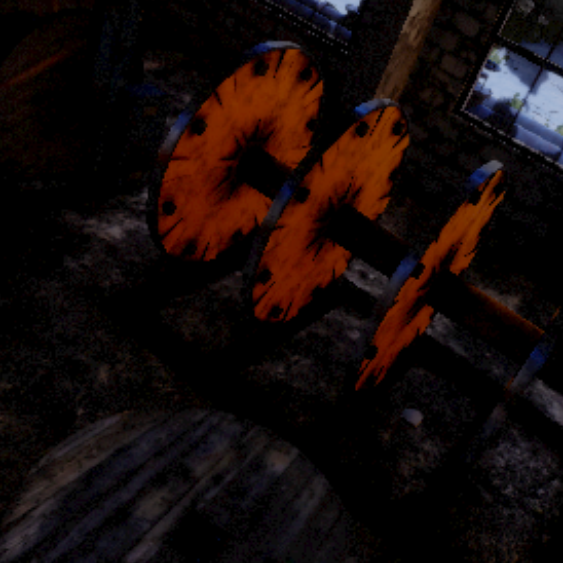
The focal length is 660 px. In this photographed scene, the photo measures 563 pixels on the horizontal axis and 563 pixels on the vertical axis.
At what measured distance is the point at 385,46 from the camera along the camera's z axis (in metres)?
7.35

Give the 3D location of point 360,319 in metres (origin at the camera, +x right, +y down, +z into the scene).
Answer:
(0.78, 0.35, 6.19)

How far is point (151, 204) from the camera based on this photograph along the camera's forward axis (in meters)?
4.70

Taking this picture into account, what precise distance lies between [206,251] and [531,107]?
16.0m

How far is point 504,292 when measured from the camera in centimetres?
760

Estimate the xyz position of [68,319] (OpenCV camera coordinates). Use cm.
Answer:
(-150, 26, 500)

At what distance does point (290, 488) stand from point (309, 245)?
200 centimetres

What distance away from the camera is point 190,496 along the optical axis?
3212mm

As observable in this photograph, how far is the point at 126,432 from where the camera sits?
3403 millimetres

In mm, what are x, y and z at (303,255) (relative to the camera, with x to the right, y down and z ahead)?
(186, -201, 4931)

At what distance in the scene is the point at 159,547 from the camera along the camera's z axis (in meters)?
2.97

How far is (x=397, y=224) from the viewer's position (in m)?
8.08

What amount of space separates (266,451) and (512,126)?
8932 mm

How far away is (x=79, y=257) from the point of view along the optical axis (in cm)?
561

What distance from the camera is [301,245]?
4782mm
